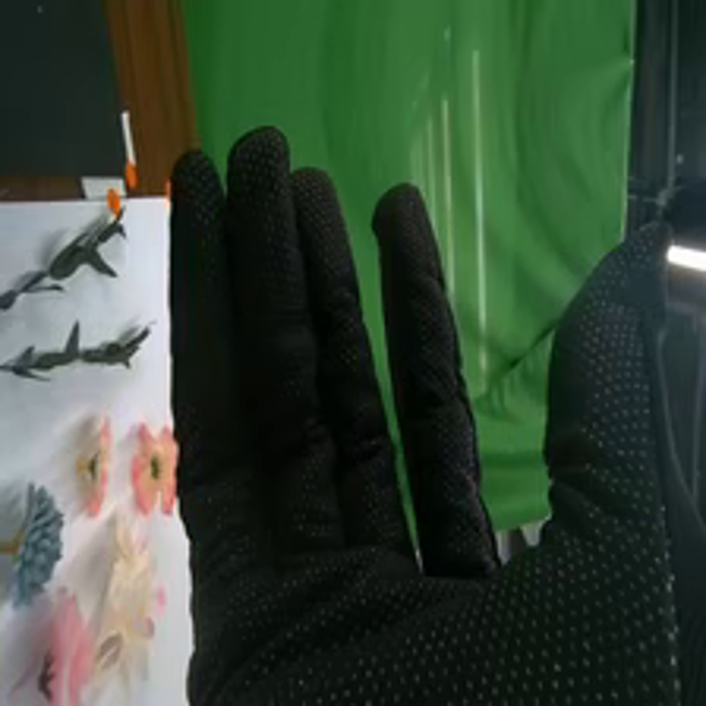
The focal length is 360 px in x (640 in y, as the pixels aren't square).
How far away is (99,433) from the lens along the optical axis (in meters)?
0.26

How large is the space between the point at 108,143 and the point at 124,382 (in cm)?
11.2

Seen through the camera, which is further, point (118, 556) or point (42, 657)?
point (118, 556)

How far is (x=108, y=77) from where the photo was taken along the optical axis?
0.29 metres

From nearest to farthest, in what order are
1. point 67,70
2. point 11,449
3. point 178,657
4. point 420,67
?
point 11,449
point 67,70
point 178,657
point 420,67

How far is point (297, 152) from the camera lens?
48.0 cm

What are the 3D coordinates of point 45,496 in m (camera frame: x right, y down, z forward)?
(-0.177, 0.047, 0.201)

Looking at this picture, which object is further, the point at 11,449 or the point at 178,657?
the point at 178,657

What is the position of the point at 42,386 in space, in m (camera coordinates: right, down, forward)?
(-0.196, 0.012, 0.220)

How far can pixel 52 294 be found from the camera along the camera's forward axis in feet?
0.76

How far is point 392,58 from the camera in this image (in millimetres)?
480

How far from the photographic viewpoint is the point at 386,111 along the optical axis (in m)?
0.49

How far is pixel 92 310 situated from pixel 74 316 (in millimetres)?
16

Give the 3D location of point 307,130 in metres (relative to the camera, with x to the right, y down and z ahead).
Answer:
(-0.066, -0.166, 0.477)

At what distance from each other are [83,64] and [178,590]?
26.4 cm

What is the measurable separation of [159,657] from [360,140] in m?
0.40

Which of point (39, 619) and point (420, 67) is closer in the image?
point (39, 619)

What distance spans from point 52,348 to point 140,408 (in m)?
0.08

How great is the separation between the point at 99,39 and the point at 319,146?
0.831 ft

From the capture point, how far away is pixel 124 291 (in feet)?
0.97

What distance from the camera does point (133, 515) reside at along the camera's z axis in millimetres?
287

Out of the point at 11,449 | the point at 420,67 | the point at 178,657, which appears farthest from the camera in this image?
the point at 420,67

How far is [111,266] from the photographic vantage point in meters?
0.28
